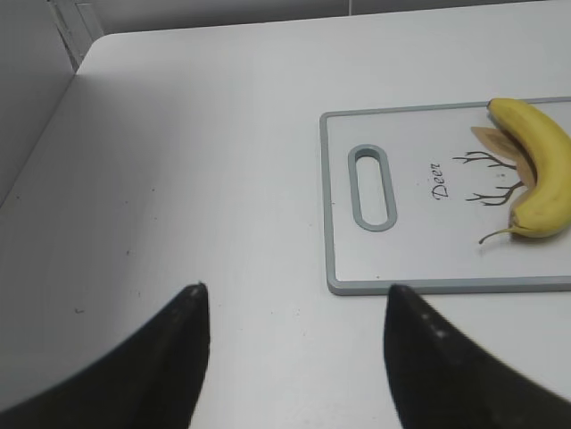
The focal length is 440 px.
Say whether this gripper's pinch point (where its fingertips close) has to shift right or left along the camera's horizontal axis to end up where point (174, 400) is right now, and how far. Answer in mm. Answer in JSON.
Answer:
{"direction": "left", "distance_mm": 26}

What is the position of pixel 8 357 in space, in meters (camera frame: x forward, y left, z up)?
(0.342, 0.217, -0.122)

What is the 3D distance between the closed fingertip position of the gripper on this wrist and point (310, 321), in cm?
23.6

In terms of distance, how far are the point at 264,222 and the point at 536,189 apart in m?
0.238

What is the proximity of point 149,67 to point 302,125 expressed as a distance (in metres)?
0.237

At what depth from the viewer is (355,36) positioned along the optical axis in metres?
0.605

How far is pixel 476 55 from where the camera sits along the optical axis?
558mm

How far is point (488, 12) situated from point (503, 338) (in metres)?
0.485

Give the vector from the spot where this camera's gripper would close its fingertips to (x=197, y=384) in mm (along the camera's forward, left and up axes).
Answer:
(-11, 25, -13)

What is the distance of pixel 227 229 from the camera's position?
40.9 centimetres

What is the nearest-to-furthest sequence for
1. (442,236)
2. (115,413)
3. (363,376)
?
(115,413) < (363,376) < (442,236)

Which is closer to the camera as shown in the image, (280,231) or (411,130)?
(280,231)

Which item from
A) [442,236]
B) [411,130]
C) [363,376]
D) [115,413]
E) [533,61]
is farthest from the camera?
[533,61]

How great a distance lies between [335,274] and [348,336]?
5.2 cm

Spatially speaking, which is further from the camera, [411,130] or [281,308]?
[411,130]

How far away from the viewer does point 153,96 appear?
54.5cm

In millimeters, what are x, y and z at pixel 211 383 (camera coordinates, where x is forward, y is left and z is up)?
(321, 57, -133)

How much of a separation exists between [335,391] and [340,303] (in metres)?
0.067

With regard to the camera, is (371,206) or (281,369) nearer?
(281,369)

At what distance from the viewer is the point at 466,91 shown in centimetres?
51.5

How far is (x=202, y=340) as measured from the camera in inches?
4.43

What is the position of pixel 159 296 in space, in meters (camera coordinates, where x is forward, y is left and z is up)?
(0.368, 0.109, -0.080)

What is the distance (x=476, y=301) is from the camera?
1.135ft

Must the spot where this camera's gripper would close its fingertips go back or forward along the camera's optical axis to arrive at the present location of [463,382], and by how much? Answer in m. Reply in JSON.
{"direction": "back", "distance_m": 0.046}

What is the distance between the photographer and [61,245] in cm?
40.8

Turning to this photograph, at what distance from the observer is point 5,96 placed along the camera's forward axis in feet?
1.504

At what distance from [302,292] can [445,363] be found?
0.287 m
